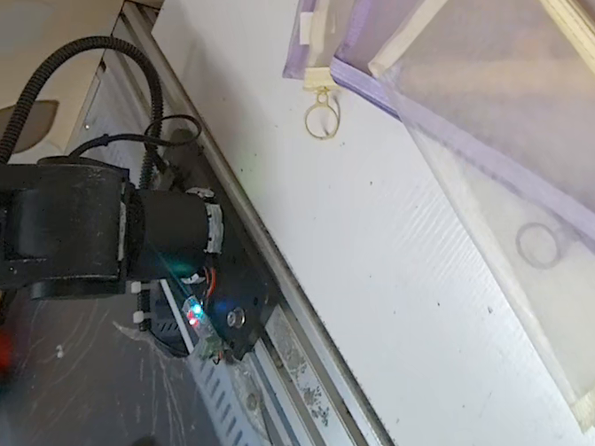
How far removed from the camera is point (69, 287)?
0.45 metres

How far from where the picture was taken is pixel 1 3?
701 mm

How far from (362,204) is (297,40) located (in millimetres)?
143

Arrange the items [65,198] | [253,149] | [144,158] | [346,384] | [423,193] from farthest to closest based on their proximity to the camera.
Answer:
[144,158] → [253,149] → [65,198] → [346,384] → [423,193]

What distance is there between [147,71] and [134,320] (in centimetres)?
22.7

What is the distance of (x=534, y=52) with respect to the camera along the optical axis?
0.929ft

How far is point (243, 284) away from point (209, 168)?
115 millimetres

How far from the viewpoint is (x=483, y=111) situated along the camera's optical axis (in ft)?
1.01

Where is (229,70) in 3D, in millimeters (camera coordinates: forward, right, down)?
(544, -55, -127)

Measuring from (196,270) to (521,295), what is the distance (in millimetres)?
289

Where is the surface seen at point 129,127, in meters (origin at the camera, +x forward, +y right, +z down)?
(0.691, -0.168, -0.099)

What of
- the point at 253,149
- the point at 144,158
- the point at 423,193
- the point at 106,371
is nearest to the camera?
the point at 423,193

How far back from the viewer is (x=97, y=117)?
766 millimetres

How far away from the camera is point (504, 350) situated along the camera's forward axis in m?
0.30

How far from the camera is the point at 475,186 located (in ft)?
1.03

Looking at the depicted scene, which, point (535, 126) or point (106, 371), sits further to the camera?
point (106, 371)

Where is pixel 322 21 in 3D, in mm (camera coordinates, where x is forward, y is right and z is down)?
(436, 20, -139)

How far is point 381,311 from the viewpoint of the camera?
0.38 meters

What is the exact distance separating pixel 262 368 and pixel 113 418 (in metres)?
0.24

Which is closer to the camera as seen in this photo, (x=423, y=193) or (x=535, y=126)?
(x=535, y=126)

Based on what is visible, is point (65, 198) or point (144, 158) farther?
point (144, 158)

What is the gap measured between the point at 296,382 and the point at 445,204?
0.17m

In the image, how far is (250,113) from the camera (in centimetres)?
51.3
